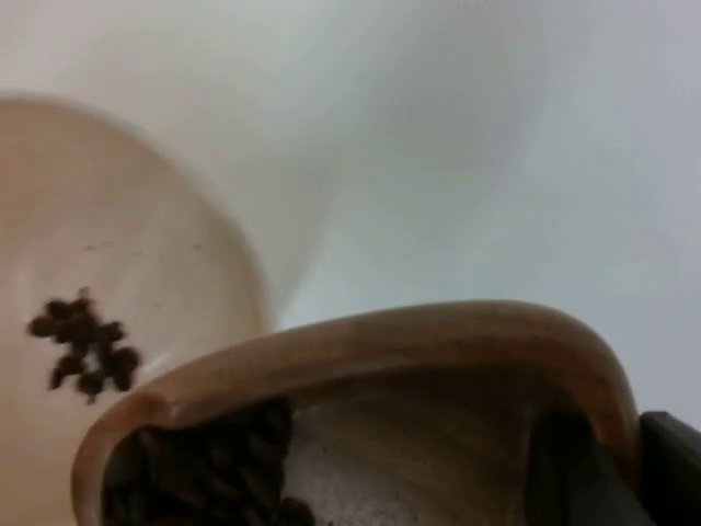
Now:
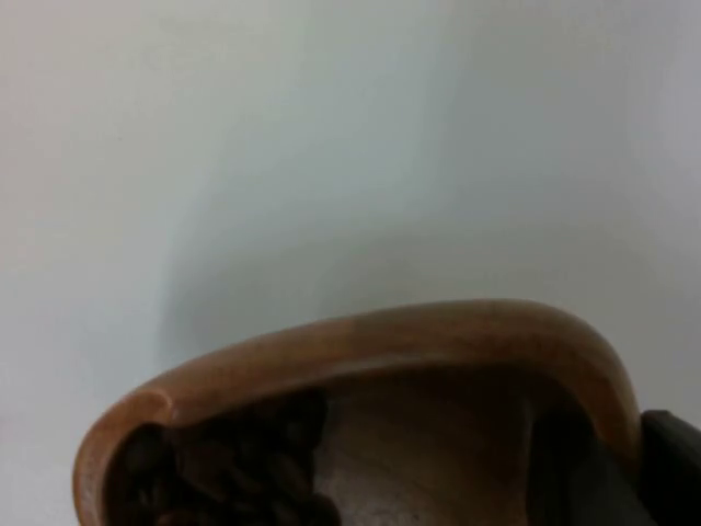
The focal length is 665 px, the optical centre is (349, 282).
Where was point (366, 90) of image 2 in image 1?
out of view
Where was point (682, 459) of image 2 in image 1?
on the gripper
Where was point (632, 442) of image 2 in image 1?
on the gripper
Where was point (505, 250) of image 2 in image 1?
out of view
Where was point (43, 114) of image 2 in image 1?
[574, 253]
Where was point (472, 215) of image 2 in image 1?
out of view
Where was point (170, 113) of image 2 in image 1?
[646, 276]
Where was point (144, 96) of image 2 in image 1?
[635, 262]
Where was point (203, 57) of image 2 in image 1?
[676, 252]
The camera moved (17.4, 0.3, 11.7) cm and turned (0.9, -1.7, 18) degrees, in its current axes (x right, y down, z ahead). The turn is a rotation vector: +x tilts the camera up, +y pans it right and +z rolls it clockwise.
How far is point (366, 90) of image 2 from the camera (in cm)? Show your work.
Same point in image 1: out of view, so can't triangulate
Depth ≈ 16.6 cm
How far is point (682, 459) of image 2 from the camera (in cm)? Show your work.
Same point in image 1: it moves with the camera, so can't triangulate
Depth ≈ 10.1 cm
